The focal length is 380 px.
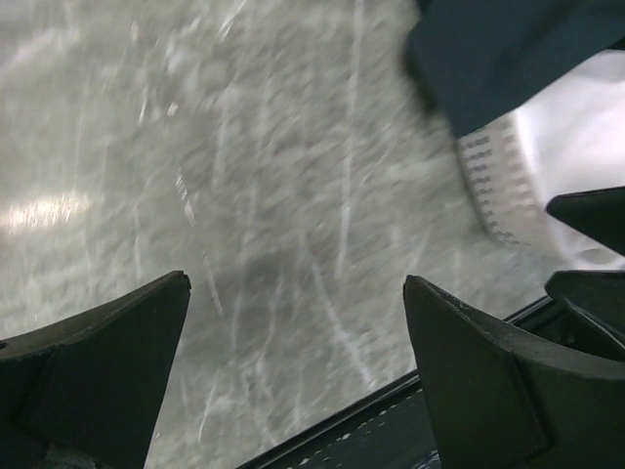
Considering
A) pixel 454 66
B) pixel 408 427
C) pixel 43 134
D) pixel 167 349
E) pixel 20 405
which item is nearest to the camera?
pixel 20 405

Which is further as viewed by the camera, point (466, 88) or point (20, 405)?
point (466, 88)

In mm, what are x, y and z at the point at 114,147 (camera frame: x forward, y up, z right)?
(245, 58, -127)

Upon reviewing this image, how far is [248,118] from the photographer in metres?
0.283

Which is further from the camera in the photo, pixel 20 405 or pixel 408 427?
pixel 408 427

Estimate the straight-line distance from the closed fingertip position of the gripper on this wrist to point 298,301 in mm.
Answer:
148

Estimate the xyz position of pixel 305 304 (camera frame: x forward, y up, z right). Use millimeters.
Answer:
(296, -52, -5)

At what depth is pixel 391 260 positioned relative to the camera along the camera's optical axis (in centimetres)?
33.1

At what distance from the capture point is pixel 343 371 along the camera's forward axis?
309 mm

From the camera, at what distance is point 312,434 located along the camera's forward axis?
29.6 cm

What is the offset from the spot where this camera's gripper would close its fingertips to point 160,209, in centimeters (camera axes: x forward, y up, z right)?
(10.6, 3.6, -9.5)

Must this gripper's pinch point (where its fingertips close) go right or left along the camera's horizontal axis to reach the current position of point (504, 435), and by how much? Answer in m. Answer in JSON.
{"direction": "right", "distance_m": 0.043}

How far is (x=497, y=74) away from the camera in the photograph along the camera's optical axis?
0.267 meters

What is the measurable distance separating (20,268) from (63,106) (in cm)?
10.1

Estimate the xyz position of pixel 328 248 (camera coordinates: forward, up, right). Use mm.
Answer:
(306, -9, 14)

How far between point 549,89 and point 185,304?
14.13 inches

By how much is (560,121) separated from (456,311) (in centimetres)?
33.0

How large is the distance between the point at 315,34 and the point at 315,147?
0.305 feet

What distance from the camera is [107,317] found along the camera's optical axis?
3.78 inches

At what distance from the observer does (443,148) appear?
0.361 meters

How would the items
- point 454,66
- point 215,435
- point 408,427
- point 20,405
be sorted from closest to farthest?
1. point 20,405
2. point 215,435
3. point 454,66
4. point 408,427

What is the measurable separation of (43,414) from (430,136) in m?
0.350

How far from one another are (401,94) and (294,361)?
0.248m

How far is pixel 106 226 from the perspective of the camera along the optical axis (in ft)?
0.791

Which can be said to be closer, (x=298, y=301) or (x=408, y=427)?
(x=298, y=301)

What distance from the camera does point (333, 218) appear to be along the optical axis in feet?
1.014

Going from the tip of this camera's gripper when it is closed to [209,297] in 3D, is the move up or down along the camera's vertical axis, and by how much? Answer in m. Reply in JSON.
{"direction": "down", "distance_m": 0.025}
